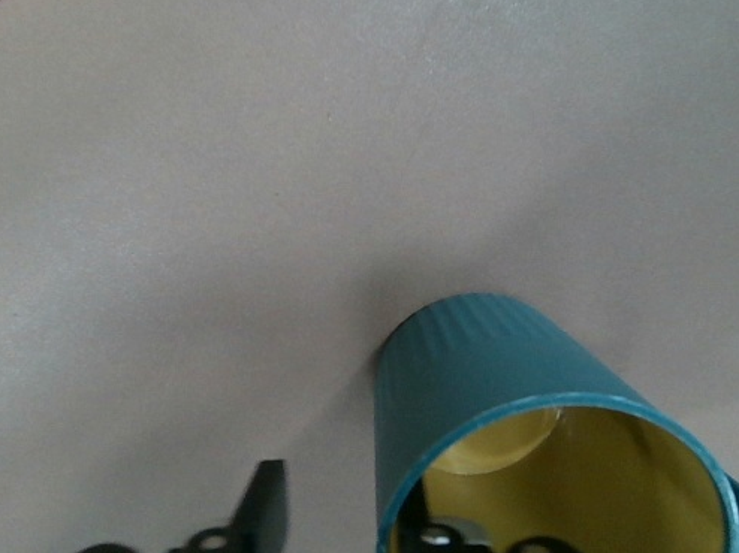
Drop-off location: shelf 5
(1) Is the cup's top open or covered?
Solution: The top of the cup is open, with no lid on it.
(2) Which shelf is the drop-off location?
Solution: Shelf 5
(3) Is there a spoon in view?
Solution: No, there isn't.
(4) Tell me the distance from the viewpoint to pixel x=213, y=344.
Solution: 20.1 cm
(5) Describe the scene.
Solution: A blue-teal cup with a yellow inside sits at the lower right on a plain greyish surface. Black gripper fingers show at the bottom edge, one of them reaching inside the cup. The rest of the surface is empty apart from soft shadows.
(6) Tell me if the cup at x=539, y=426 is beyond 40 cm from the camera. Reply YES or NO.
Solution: NO
